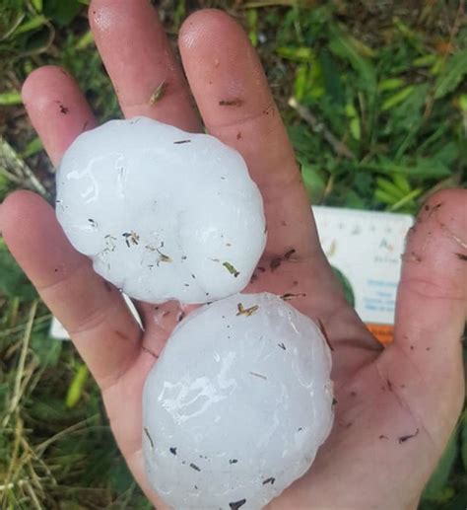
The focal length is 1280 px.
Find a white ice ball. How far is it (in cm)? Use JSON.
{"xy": [161, 210], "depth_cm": 38.9}
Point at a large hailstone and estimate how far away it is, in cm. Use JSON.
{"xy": [235, 403], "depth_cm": 37.9}
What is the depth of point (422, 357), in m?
0.393
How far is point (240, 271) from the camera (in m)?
0.389
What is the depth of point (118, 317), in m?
0.417
